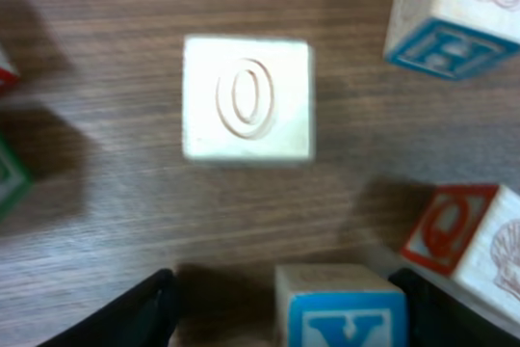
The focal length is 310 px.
Input: If the photo were rotated 180 degrees, which side of the green cube at (3, 173) would the airplane cube at (341, 305) be on, left or right?
Output: left
Input: On a slide of this picture viewed from its reverse side, which way from the pale wooden cube at (249, 73) is the green cube at (3, 173), left or right?
Output: right
Input: Passing an item from the spot of the airplane cube at (341, 305) to the spot of the pale wooden cube at (249, 73), which image direction does it move: right or left?
Output: left
Input: If you slide a card upward over the picture from the bottom, which of the airplane cube at (341, 305) or the pale wooden cube at (249, 73) disappears sooner?
Output: the airplane cube
Input: If y increases upward from the bottom of the image, is the y of the green cube at (3, 173) minus the y of the airplane cube at (341, 305) negative or positive?
Output: positive
